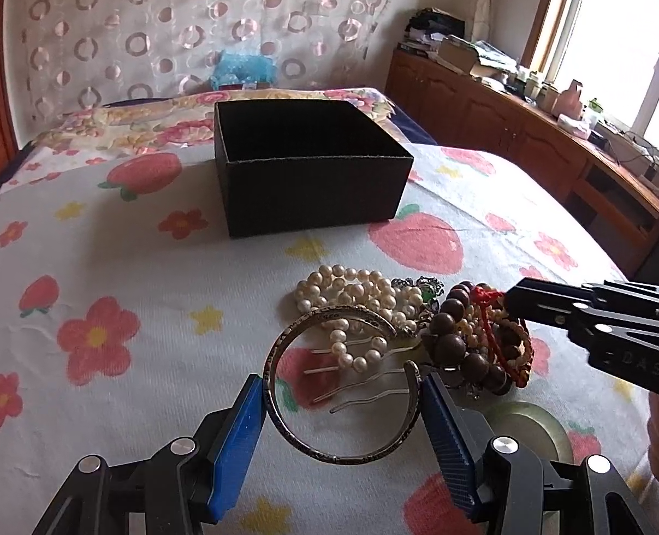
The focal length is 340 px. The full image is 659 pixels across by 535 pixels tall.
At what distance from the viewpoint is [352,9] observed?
1.612m

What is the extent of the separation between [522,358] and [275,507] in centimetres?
14.4

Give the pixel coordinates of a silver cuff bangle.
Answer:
(291,424)

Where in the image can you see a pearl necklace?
[345,287]

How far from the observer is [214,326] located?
0.554 ft

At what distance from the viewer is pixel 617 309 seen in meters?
0.148

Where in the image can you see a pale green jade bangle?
(530, 422)

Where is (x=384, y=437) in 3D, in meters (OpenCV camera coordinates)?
(0.025, 0.077, 0.139)

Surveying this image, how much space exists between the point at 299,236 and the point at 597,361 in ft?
0.637

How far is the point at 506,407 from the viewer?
15.4cm

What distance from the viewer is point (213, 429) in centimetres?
8.1

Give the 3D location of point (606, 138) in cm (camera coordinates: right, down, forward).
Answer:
(128.0, -64.9, 109.0)

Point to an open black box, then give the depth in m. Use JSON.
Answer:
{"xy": [309, 189], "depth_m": 0.211}

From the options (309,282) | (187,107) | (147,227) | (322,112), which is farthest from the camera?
(187,107)

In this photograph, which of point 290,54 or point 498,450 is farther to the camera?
point 290,54

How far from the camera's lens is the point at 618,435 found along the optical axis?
0.468 feet

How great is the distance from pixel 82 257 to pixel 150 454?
0.148 meters

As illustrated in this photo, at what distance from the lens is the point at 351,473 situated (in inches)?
4.91

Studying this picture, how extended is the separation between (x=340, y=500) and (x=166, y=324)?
0.125 m

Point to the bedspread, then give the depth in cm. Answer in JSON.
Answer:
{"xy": [99, 362], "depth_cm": 14.0}

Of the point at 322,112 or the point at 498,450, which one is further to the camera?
the point at 322,112

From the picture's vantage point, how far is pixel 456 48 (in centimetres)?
145.7
